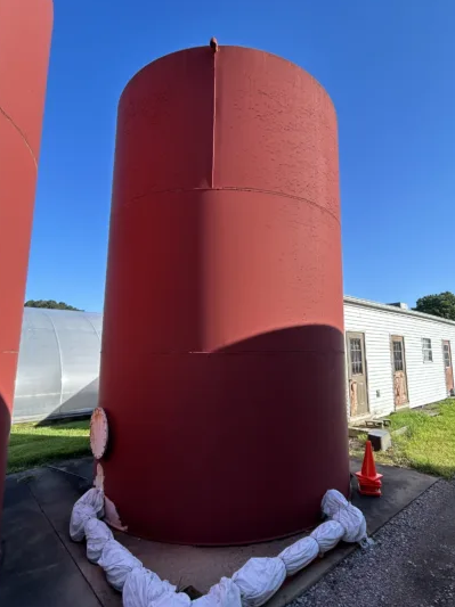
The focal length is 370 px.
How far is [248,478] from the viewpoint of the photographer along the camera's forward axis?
12.6ft

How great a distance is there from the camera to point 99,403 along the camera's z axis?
4.87 m

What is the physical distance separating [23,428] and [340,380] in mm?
9996

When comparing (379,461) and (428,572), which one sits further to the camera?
(379,461)

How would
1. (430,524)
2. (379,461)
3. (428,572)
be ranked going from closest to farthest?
(428,572) → (430,524) → (379,461)

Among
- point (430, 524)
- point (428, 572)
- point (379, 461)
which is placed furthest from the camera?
point (379, 461)

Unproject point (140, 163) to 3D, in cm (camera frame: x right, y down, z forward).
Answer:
(-107, -176, 467)

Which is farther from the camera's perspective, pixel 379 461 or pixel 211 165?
pixel 379 461

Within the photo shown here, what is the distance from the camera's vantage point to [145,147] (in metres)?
4.68

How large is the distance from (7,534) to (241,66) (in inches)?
241

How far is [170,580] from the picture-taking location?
3.28 m

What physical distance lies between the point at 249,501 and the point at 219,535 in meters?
0.45

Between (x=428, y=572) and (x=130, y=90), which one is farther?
(x=130, y=90)

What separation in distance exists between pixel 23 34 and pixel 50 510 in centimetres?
543

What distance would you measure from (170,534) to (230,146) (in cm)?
434

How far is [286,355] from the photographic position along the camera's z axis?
4120 mm

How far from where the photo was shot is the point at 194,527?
3821 millimetres

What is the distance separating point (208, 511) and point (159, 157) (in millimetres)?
4038

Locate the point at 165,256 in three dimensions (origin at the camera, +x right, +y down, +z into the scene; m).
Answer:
(-0.69, -0.54, 4.24)

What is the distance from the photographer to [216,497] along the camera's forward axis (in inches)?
150

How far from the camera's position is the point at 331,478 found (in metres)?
4.36

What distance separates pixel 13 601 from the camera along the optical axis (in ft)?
10.3

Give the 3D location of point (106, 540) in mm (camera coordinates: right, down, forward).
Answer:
(-1190, 2354, 3711)
